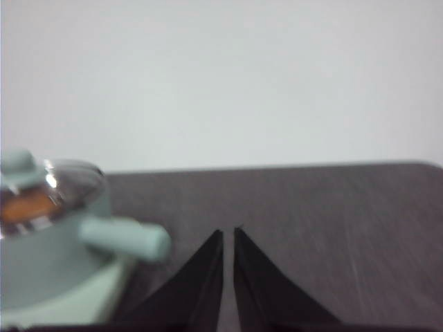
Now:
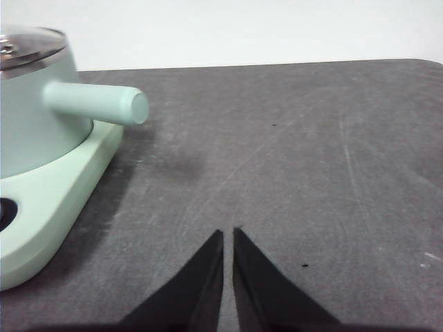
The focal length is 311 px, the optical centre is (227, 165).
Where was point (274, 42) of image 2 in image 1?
[282, 149]
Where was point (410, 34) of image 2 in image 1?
[409, 142]
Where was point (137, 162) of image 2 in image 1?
[153, 277]
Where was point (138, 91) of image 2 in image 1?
[162, 231]
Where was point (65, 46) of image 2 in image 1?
[102, 185]
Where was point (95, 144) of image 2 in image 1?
[119, 268]
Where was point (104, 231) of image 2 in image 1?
out of view
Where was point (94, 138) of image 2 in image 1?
[118, 262]
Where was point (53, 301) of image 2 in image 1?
out of view
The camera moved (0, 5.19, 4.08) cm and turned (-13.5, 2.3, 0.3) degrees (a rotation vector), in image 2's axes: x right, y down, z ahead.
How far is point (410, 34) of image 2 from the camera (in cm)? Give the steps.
Same point in image 1: (409, 142)
Lens distortion: small
Without the rotation = (409, 142) rotated by (13.5, -2.3, -0.3) degrees = (400, 66)
Parallax in y = 66 − 34 = 32 px
Pixels from centre = 66 − 165 = -99 px
Depth = (focal length × move down − pixels from centre × move ahead) / parallax = (311 × 5.19 − (-99) × 4.08) / 32 = (1614.09 − (-403.92)) / 32 = 2018.01 / 32 = 63.1 cm
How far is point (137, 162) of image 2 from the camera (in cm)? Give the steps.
Same point in image 1: (153, 277)
Lens distortion: small
Without the rotation = (153, 277) rotated by (13.5, -2.3, -0.3) degrees = (144, 200)
Parallax in y = 200 − 162 = 38 px
Pixels from centre = 200 − 165 = 35 px
Depth = (focal length × move down − pixels from centre × move ahead) / parallax = (311 × 5.19 − 35 × 4.08) / 38 = (1614.09 − 142.8) / 38 = 1471.29 / 38 = 38.7 cm
